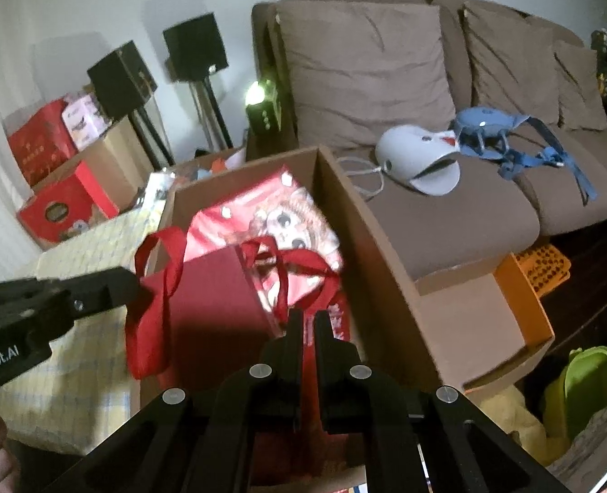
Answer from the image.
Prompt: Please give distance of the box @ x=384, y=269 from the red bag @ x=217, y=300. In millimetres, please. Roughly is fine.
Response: 140 mm

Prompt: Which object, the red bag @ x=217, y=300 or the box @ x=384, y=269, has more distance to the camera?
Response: the box

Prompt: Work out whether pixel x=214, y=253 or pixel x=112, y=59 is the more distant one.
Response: pixel x=112, y=59

